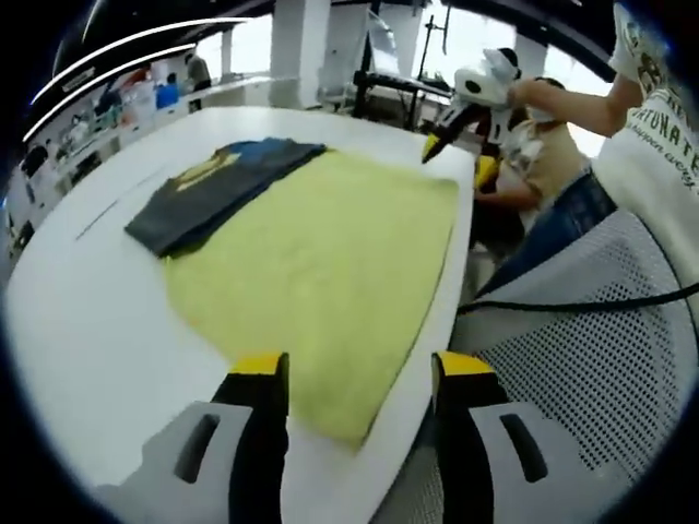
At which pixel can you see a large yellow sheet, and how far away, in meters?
[329, 262], 0.216 meters

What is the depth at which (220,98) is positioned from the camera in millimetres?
2007

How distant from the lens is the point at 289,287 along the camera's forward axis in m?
0.192

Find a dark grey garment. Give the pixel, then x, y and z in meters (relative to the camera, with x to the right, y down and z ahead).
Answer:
(218, 191), at (-0.195, -0.093, 0.270)

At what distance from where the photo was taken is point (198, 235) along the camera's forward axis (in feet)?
0.686

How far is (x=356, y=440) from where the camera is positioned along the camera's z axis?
0.115 m

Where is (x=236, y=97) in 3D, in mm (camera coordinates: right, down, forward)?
(-1484, -1939, 2002)

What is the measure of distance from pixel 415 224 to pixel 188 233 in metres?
0.261

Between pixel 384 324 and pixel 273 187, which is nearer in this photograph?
pixel 384 324

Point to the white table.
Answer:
(87, 328)

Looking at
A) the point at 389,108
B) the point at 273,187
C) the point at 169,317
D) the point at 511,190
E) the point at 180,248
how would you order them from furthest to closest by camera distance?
the point at 389,108 → the point at 511,190 → the point at 273,187 → the point at 180,248 → the point at 169,317

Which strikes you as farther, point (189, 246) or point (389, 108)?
point (389, 108)

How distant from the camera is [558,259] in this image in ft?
0.400

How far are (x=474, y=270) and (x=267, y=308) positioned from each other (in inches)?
49.84

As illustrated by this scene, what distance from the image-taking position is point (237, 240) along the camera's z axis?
8.88 inches

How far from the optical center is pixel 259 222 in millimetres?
250

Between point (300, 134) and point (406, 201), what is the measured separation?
1.029 ft

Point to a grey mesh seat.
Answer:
[613, 360]

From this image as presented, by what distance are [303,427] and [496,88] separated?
1.325 feet

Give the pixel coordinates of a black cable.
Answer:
[568,307]

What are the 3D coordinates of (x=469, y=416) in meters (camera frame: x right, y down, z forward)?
(0.036, 0.052, 0.056)

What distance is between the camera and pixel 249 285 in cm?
18.9
